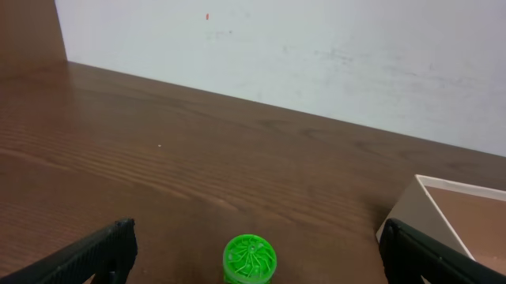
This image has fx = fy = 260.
Quick one: in the hand's frame, is the green round toy up or down from the tool line, and how far in inches? Answer: Should be 5.2 in down.
Depth reading at the green round toy in inches? Answer: Estimated at 9.4 in.
